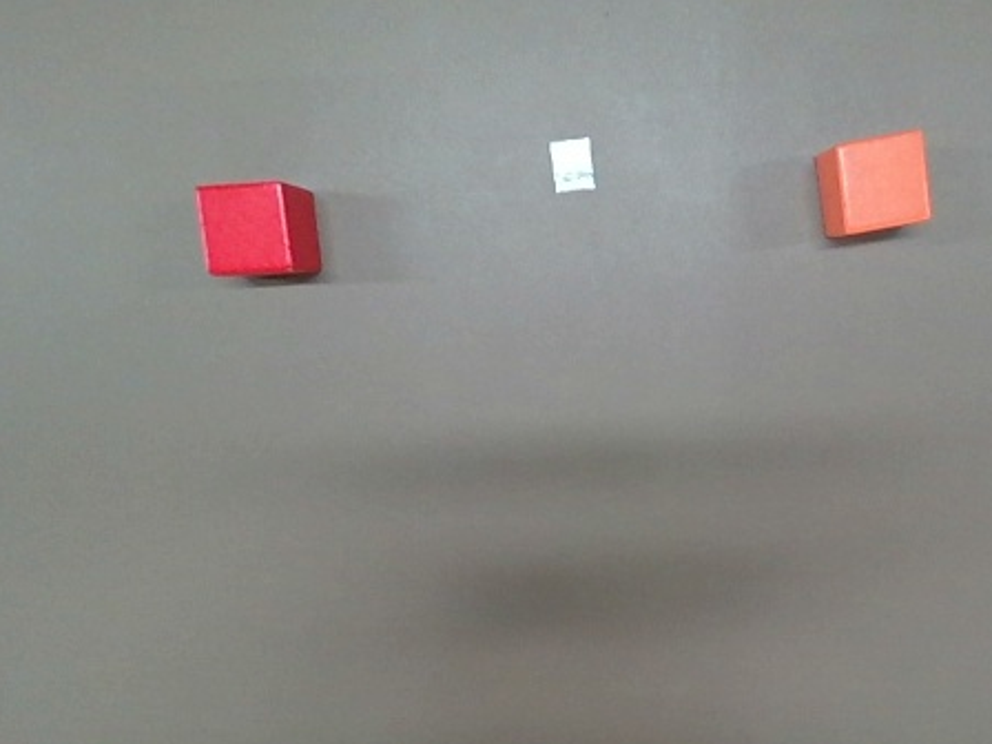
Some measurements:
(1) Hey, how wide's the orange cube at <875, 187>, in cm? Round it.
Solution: 6 cm
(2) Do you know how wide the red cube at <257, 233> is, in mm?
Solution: 63 mm
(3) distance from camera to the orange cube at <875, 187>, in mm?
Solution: 479 mm
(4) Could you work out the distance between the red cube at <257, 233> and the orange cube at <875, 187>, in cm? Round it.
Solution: 35 cm
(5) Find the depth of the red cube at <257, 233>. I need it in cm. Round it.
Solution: 48 cm
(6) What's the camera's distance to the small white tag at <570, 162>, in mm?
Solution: 516 mm
